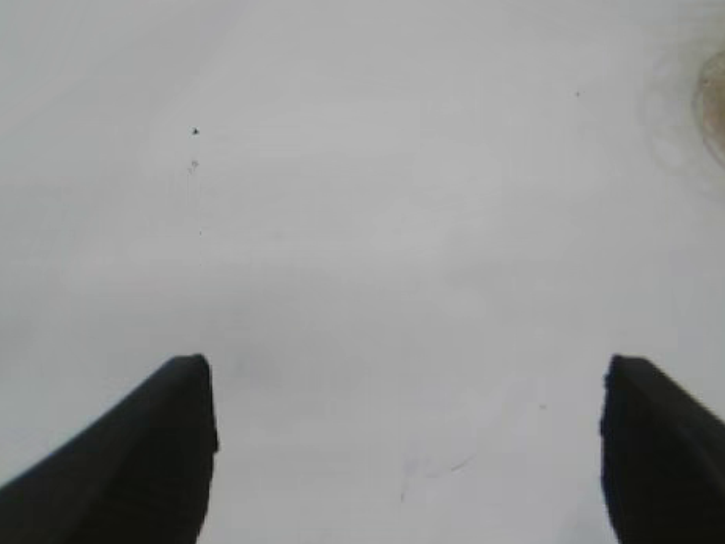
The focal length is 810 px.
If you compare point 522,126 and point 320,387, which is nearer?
point 320,387

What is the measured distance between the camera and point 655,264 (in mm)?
359

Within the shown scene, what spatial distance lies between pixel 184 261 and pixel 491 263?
0.135m

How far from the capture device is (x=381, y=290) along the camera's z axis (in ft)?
1.163

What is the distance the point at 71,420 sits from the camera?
331 mm

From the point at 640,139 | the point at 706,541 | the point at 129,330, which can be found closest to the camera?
the point at 706,541

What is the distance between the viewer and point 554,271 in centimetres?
35.8

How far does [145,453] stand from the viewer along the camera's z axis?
0.317 ft

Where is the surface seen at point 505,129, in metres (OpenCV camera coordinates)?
(0.070, -0.070, 0.391)

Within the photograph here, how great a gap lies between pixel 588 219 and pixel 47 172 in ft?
0.818

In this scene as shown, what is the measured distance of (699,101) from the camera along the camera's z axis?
39.9 cm

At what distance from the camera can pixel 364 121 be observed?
1.292 ft

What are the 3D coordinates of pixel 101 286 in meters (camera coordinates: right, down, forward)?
(-0.111, 0.006, 0.356)

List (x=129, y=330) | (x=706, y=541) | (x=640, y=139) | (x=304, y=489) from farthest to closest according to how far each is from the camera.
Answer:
(x=640, y=139) → (x=129, y=330) → (x=304, y=489) → (x=706, y=541)

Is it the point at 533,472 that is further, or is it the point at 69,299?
the point at 69,299

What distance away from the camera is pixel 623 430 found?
11.1 centimetres

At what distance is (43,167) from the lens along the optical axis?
1.254ft

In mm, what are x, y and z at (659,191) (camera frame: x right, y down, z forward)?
(140, -38, 375)

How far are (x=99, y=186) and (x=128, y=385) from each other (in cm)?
9.8

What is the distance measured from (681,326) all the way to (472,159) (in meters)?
0.121

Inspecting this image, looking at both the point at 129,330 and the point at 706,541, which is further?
the point at 129,330

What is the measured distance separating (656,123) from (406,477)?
0.213 metres

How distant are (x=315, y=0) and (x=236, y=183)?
0.119 metres
